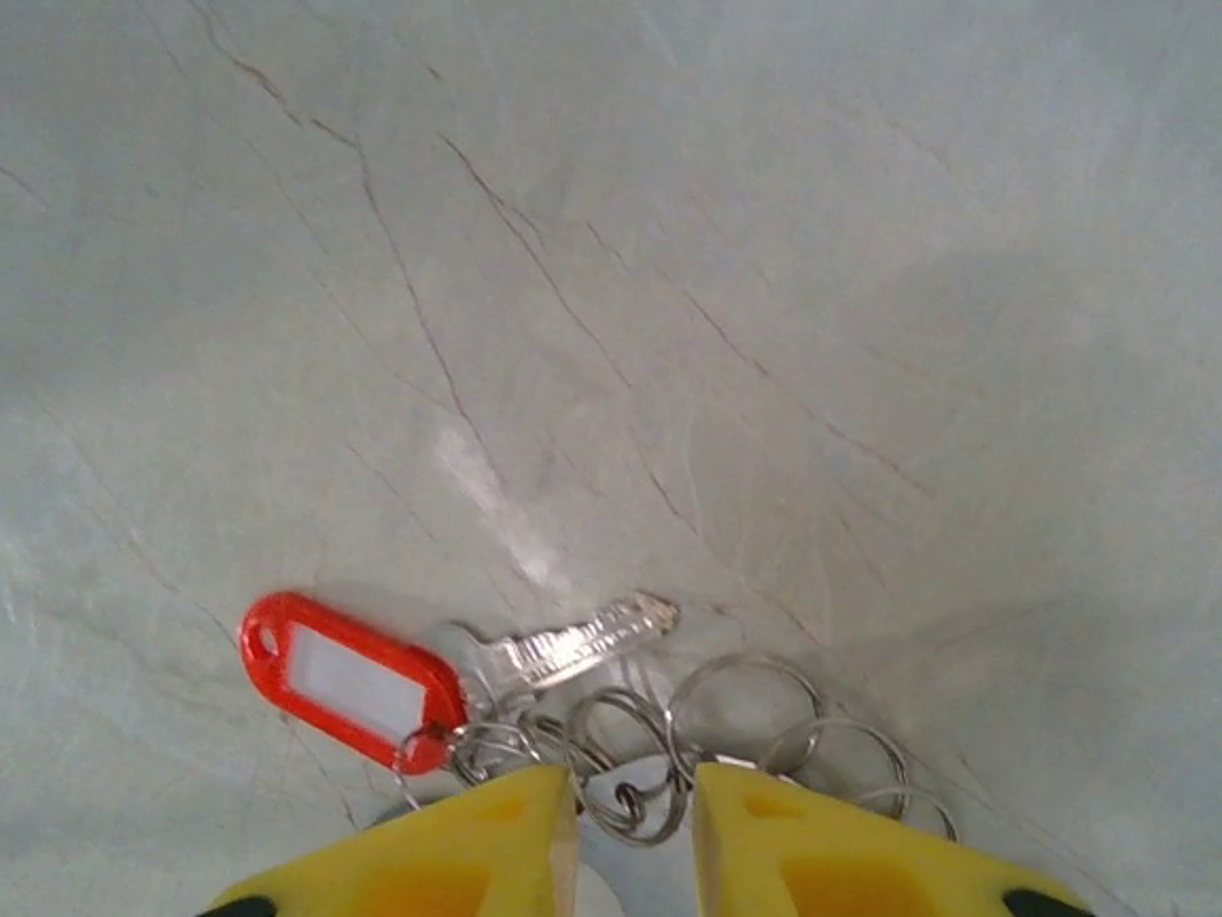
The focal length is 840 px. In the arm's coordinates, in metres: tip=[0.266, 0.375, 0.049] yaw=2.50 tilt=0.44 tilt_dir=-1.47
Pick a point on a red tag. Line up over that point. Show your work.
Red tag: pixel (385, 697)
Where the gripper would land: (703, 690)
Error right in the image: about -0.058 m
Error up in the image: about -0.008 m
Image right, in the arm's axes = (cos(yaw), sin(yaw)) = (cos(2.50), sin(2.50)) = (-0.801, 0.598)
Image up, in the arm's axes = (-sin(yaw), cos(yaw)) = (-0.598, -0.801)
Move = error right * image right + error up * image up = -0.058 * (-0.801, 0.598) + (-0.008) * (-0.598, -0.801) = (0.051, -0.028) m
Goal = tip + move = (0.266, 0.375) + (0.051, -0.028) = (0.317, 0.347) m
Length of the move = sqrt(0.051^2 + (-0.028)^2) = 0.058 m
Lined up before moving (within 0.02 m)? 0.058 >= 0.02, so no
